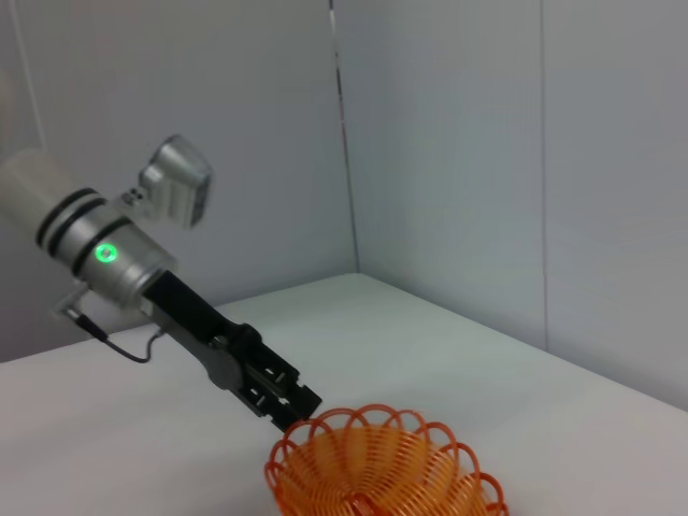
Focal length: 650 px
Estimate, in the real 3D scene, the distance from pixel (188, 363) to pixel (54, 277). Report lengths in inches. That's roughly 19.7 inches.
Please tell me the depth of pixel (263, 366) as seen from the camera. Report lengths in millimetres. About 424 millimetres.
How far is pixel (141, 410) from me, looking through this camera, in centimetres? Roughly 62.1 centimetres.
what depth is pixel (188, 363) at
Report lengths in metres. Depth: 0.718 metres.
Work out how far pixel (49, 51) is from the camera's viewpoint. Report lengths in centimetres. About 75.8 centimetres.
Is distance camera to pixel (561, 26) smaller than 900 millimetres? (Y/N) Y
